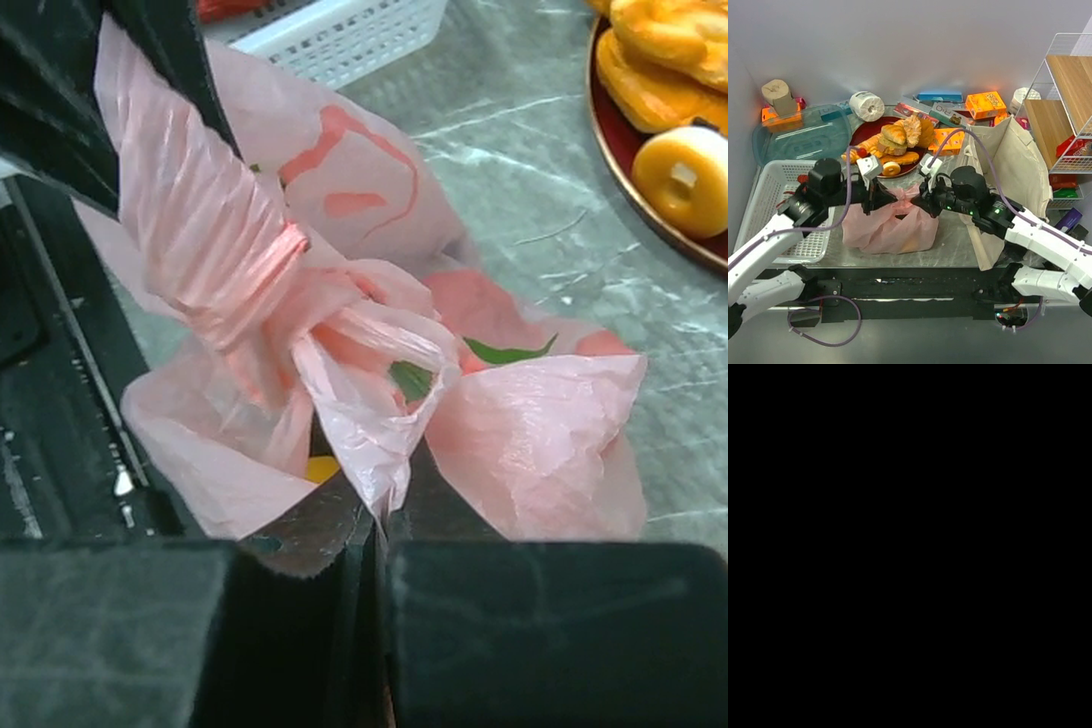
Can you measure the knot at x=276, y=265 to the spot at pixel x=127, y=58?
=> 4.0 cm
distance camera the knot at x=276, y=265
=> 10.6 cm
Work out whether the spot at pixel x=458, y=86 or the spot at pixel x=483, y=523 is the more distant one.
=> the spot at pixel x=458, y=86
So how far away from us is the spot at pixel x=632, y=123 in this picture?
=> 36.8 cm
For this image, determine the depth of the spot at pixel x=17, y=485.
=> 39.2 cm
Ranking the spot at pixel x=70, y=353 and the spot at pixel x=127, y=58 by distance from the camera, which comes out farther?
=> the spot at pixel x=70, y=353
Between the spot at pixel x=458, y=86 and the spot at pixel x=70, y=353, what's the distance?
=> 32.7 cm
